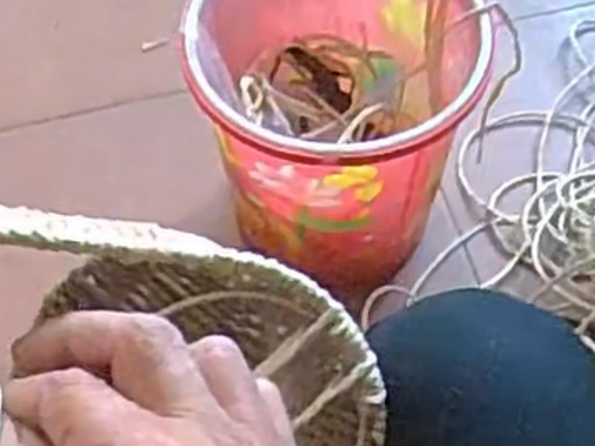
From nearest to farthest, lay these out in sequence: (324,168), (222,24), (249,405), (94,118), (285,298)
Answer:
(249,405) → (285,298) → (324,168) → (222,24) → (94,118)

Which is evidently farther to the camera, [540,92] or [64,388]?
[540,92]

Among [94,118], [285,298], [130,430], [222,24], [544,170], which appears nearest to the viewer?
[130,430]

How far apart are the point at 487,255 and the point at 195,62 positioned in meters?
0.355

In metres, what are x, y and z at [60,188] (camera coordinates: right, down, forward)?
(-0.270, -0.039, 1.125)

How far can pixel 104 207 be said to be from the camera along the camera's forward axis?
1.138 metres

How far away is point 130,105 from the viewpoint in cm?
110.4

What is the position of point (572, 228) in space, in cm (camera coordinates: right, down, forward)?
(25.7, 0.5, 93.4)

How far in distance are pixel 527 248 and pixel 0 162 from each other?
0.576 meters

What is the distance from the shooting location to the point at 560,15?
1083 millimetres

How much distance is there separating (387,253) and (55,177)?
0.423 metres

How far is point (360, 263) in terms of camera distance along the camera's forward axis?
2.976 ft

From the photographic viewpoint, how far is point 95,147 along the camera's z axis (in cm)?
111.9

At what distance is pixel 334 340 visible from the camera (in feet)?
1.256

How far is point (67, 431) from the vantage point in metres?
0.307

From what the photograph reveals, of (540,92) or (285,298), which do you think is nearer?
(285,298)

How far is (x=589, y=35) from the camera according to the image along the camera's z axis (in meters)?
1.066

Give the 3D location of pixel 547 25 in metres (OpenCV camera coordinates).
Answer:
(0.272, -0.215, 1.082)

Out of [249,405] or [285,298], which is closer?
[249,405]

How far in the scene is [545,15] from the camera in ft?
3.565

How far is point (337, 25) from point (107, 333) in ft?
1.990

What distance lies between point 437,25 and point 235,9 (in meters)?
0.169

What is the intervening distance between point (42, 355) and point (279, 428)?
8.6 centimetres
